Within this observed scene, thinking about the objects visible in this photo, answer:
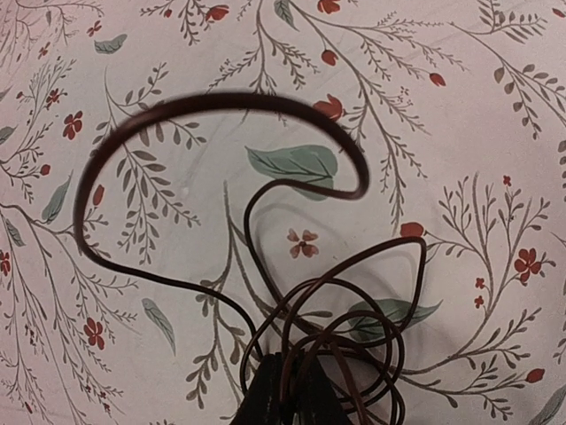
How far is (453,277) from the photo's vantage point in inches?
3.62

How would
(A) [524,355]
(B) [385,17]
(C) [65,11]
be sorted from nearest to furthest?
(A) [524,355] → (B) [385,17] → (C) [65,11]

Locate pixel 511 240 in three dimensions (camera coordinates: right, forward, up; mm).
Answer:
(85, 90, -10)

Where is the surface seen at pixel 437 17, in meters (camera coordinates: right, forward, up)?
(0.070, 0.105, 0.088)

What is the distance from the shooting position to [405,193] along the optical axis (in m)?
0.098

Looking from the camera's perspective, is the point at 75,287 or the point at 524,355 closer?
the point at 524,355

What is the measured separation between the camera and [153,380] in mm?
104

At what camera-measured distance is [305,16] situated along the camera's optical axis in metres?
0.114

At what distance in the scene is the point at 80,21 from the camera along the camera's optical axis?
0.468 ft

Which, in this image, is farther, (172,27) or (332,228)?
(172,27)

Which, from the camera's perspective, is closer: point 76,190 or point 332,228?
point 332,228

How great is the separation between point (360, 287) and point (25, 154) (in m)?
0.194

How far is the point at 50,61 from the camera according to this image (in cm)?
14.2

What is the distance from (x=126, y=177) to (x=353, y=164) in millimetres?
93

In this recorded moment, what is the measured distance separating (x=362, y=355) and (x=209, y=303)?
0.057m

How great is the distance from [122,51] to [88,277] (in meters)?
0.115

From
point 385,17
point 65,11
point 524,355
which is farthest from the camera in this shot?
point 65,11

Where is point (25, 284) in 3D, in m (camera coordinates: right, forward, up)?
(-0.143, 0.122, -0.040)

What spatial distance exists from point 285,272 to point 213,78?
0.084m

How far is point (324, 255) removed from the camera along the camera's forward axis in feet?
0.329

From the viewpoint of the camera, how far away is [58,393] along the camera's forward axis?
111 mm

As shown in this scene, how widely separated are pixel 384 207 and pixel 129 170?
103 mm

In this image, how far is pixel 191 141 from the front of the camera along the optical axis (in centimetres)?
11.4
